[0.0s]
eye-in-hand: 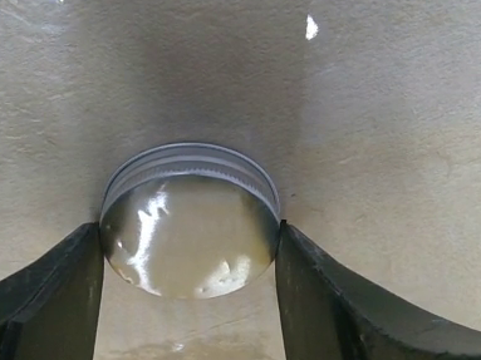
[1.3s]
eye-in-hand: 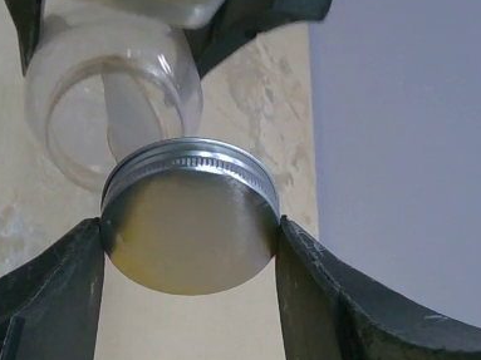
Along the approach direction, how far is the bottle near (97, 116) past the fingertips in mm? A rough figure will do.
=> 43
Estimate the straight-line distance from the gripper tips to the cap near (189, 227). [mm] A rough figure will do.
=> 8
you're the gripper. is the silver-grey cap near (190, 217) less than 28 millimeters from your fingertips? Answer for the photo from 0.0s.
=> Yes.
